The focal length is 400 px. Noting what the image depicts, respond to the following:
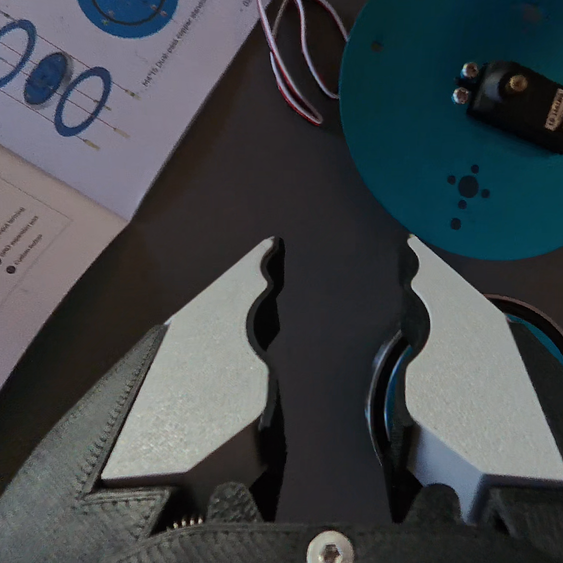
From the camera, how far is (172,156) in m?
0.178

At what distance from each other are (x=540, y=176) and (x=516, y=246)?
28 mm

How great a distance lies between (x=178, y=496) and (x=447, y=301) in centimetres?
7.0

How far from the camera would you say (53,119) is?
0.178 m

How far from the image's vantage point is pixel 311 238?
0.576ft

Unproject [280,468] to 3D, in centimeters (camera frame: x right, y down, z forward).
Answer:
(0.1, 8.0, 17.7)

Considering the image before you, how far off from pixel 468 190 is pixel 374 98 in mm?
49

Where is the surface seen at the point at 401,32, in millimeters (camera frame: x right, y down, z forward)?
(45, -92, 141)

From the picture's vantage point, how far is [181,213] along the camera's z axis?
0.585 ft

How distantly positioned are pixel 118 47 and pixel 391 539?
0.197 metres

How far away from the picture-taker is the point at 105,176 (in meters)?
0.178

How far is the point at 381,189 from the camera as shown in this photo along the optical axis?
0.475 feet

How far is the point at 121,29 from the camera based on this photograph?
0.579 ft

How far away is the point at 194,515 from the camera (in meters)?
0.070

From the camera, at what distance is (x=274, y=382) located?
0.081 metres

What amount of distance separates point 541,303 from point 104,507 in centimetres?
18.1

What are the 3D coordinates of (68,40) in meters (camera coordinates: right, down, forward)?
(-0.084, -0.098, 0.177)
